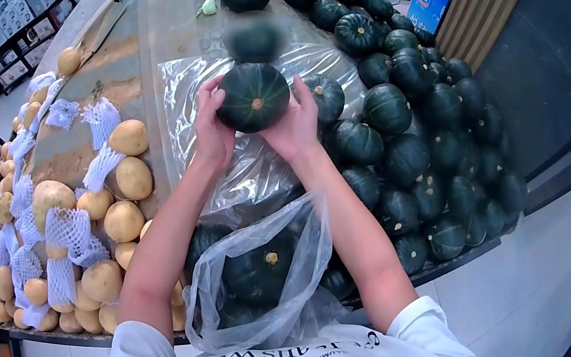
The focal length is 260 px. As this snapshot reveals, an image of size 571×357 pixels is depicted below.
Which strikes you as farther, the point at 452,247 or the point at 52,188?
the point at 452,247

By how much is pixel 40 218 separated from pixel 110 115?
23.5cm

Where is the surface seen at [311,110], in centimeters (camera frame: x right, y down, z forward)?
(3.5, -9.2, 34.7)

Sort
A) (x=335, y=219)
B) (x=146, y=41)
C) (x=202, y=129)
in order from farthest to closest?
(x=146, y=41)
(x=335, y=219)
(x=202, y=129)

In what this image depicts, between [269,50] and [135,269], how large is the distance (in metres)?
0.410

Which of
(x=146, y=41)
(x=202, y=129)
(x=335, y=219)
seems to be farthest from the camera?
(x=146, y=41)

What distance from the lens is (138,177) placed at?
0.389m

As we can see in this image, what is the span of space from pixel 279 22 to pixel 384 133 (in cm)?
29.0

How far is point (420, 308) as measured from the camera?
0.243 metres

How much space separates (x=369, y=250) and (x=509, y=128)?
1.887 ft

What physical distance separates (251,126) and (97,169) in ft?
0.892

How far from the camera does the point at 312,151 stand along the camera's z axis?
362 mm

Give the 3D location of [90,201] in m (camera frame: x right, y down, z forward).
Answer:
(-0.332, 0.033, 0.356)

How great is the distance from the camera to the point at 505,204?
457mm

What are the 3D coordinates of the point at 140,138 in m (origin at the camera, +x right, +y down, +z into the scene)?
(-0.241, -0.071, 0.388)

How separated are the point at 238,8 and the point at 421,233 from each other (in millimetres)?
583

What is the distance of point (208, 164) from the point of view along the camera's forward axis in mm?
333

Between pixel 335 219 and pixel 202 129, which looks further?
pixel 335 219

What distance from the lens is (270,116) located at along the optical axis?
355 mm

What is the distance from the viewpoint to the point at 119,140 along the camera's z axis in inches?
14.68

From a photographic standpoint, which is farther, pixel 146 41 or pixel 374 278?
pixel 146 41

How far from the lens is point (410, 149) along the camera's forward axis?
400mm

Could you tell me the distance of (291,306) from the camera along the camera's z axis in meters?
0.285
